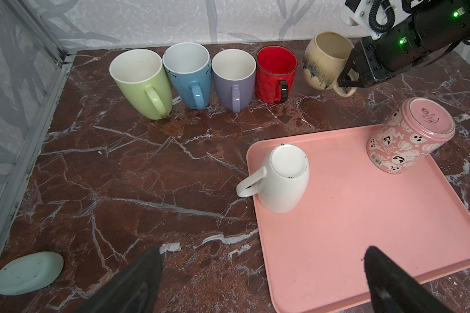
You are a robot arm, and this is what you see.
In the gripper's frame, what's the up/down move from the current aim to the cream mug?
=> 5.1 cm up.
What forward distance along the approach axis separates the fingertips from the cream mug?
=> 34.7 cm.
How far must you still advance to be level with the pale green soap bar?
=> 9.3 cm.
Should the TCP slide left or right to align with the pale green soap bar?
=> Left.
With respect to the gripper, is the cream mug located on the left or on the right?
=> Right.
